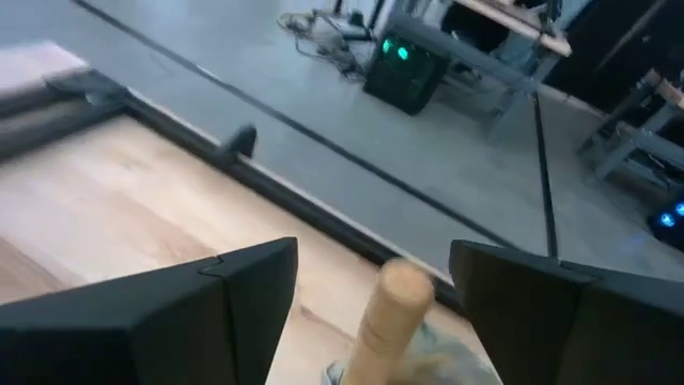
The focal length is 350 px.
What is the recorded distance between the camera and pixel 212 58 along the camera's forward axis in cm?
231.2

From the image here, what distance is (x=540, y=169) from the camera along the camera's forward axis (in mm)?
2914

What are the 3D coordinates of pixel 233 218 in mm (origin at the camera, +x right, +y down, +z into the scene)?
(-119, 27, 382)

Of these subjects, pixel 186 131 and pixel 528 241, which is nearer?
pixel 186 131

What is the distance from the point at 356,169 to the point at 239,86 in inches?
36.49

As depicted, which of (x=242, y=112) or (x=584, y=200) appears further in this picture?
(x=584, y=200)

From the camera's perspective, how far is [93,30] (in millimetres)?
2061

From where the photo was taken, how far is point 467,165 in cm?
255.2

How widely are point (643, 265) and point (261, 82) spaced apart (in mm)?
2924

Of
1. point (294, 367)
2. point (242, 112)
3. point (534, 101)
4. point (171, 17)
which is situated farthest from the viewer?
point (534, 101)

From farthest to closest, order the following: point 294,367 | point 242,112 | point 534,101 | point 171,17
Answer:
point 534,101, point 171,17, point 242,112, point 294,367

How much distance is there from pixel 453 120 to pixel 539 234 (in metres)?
1.22

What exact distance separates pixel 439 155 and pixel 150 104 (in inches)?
89.17

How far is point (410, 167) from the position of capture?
226.7cm

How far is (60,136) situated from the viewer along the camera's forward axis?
37.5cm

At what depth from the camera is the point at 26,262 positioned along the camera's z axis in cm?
28.2

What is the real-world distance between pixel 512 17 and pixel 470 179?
1.13 meters

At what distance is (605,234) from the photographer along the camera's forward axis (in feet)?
8.30

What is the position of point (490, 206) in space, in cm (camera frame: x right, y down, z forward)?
(96.5, 8.4, 227.0)

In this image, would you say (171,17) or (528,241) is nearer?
(528,241)

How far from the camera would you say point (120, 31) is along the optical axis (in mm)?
2148

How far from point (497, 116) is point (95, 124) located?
3221 millimetres

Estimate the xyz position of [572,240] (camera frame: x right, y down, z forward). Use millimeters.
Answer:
(1551, 310, 2334)
